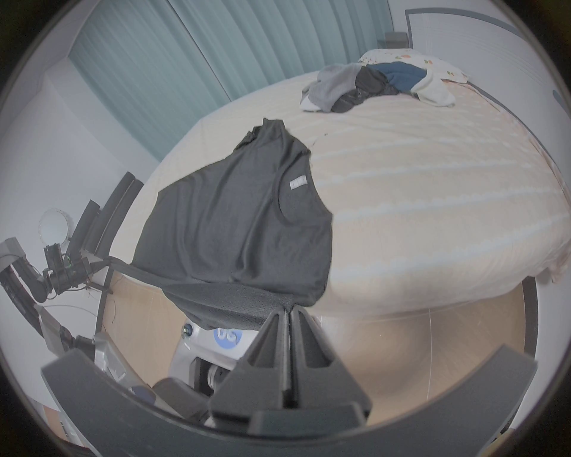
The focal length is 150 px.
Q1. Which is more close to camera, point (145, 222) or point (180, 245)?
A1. point (180, 245)

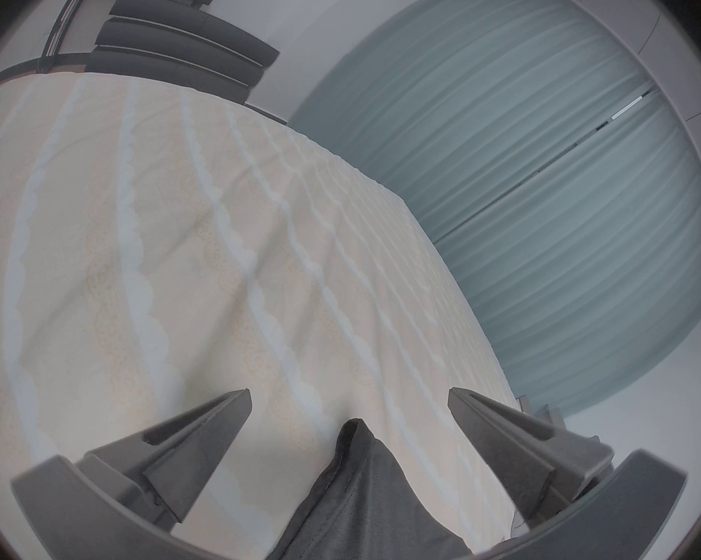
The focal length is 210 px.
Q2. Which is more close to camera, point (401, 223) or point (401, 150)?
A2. point (401, 223)

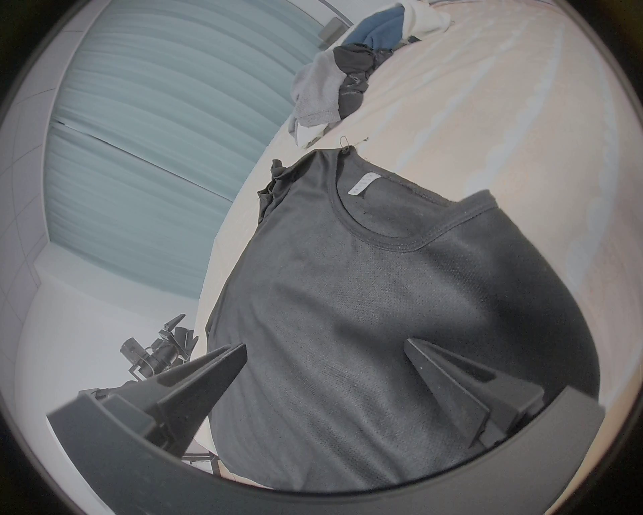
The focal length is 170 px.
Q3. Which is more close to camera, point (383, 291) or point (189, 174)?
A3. point (383, 291)

